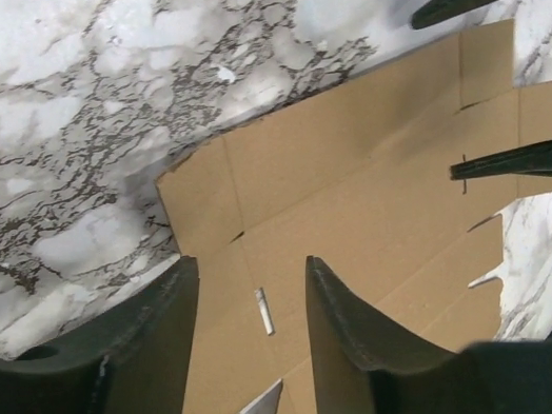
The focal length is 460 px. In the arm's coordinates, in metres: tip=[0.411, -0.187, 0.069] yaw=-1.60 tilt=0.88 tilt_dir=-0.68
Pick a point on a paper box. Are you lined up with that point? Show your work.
Paper box: pixel (322, 182)
Spot straight below the gripper: (179, 232)
Gap right in the image ~ 0.081 m
Gap up in the image ~ 0.013 m
Image right, in the arm's axes = (cos(yaw), sin(yaw)) = (cos(-1.60), sin(-1.60)) = (-0.029, -1.000)
Image up, in the arm's axes = (-sin(yaw), cos(yaw)) = (1.000, -0.029)
Move = gap right * image right + gap up * image up = 0.081 * (-0.029, -1.000) + 0.013 * (1.000, -0.029) = (0.011, -0.081) m
Goal = tip + move = (0.411, -0.187) + (0.011, -0.081) = (0.422, -0.268) m
Length of the move = sqrt(0.011**2 + (-0.081)**2) = 0.082 m
Lined up (within 0.02 m)? 0.082 >= 0.02, so no
